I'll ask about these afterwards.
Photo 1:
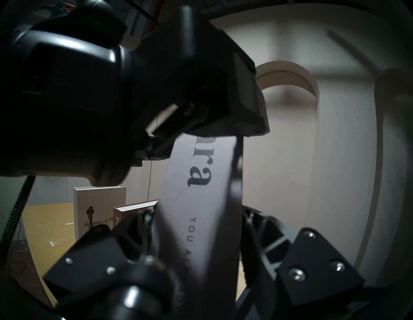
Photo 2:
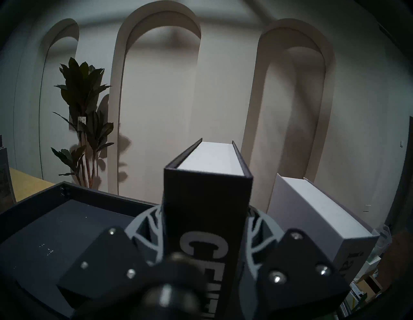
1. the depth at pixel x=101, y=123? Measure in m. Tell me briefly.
I'd estimate 1.40 m.
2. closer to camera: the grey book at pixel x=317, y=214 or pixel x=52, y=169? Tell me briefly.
The grey book at pixel x=317, y=214 is nearer the lens.
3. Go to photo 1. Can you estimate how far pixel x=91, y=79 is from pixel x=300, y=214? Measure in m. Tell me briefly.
~1.72 m
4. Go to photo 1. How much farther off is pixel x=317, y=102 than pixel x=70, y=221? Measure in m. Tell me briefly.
That's about 0.62 m.
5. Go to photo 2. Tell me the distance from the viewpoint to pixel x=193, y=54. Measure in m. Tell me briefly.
I'd say 1.43 m.
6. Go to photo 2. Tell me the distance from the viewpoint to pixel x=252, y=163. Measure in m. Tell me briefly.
Looks like 1.63 m.
